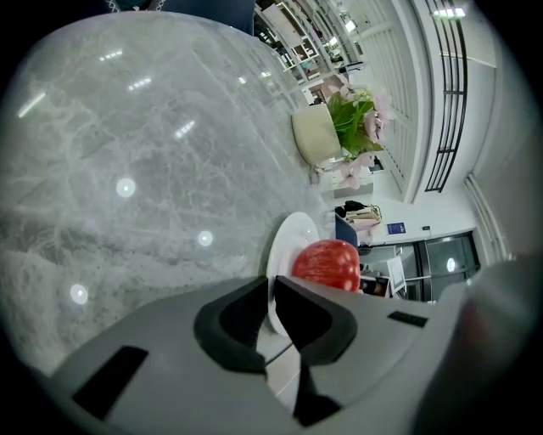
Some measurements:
**What is the depth value of the point at (235, 131), in cm? A rough figure will do.**
About 11 centimeters

**Tell me the distance from the viewpoint to the point at (234, 120). (Unit: cm) A rough figure will do.**
About 11 centimeters

**Where along the depth axis is the point at (185, 253), counting from the camera, in cm? A rough figure will do.**
About 6 centimeters

**Find the depth of the point at (382, 144). (Unit: cm) A rough figure will do.**
About 19 centimeters

**Estimate the camera's range to the point at (310, 178). (Unit: cm) A rough figure will do.**
About 28 centimeters

**What's the camera depth reading for the point at (186, 213), in cm? A rough figure will do.**
About 7 centimeters

